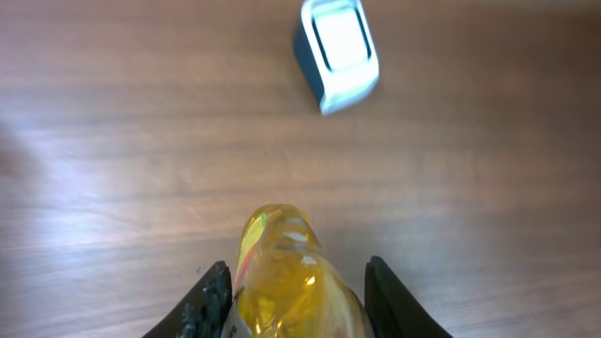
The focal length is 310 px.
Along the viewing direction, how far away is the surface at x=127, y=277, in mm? 337 millimetres
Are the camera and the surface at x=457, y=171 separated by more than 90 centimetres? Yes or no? no
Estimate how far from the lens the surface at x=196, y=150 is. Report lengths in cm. 38.6 centimetres
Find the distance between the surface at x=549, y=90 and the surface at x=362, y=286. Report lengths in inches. 20.7 inches
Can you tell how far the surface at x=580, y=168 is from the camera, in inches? 21.8 inches
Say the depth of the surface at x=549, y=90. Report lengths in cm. 57.5 centimetres
